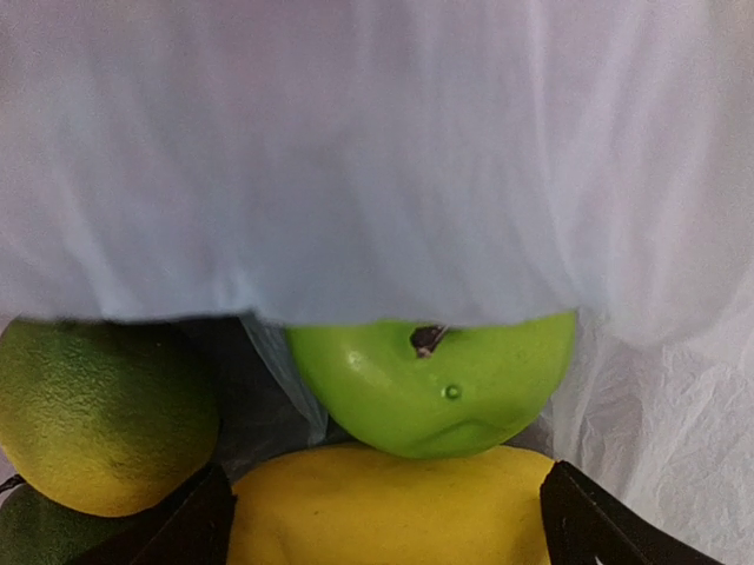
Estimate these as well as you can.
With zero at the image's left edge, would a horizontal ruler reading at the yellow fruit near column 349, row 503 exceed one at the yellow-green fruit near column 108, row 411?

Yes.

Would the yellow-green fruit near column 108, row 411 have a bigger row number than the yellow fruit near column 349, row 503 in an image array where row 0 is the top?

No.

Which direction, left or right in the image, do you nudge the yellow fruit near column 349, row 503 to move it farther from the yellow-green fruit near column 108, row 411?

Right.

